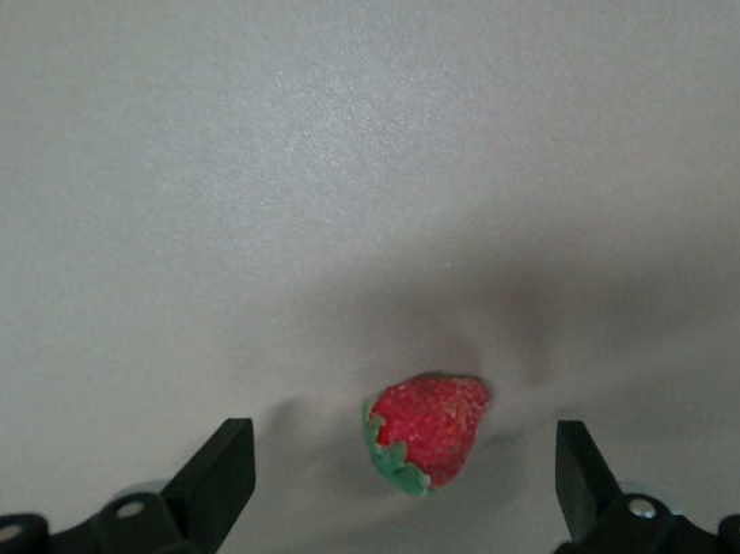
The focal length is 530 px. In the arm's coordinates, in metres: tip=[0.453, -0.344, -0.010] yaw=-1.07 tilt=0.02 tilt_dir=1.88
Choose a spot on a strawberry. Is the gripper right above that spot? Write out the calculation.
Strawberry: at (421, 424)
Where the gripper would land: (405, 432)
Error right in the image ~ 0.007 m
Error up in the image ~ 0.015 m
Image right, in the arm's axes = (cos(yaw), sin(yaw)) = (cos(-1.07), sin(-1.07)) = (0.480, -0.877)
Image up, in the arm's axes = (-sin(yaw), cos(yaw)) = (0.877, 0.480)
Move = error right * image right + error up * image up = 0.007 * (0.480, -0.877) + 0.015 * (0.877, 0.480) = (0.017, 0.001) m
Target = tip + move = (0.453, -0.344) + (0.017, 0.001) = (0.470, -0.343) m
Distance to move = sqrt(0.017**2 + 0.001**2) = 0.017 m
Lined up (within 0.02 m)? 0.017 < 0.02, so yes
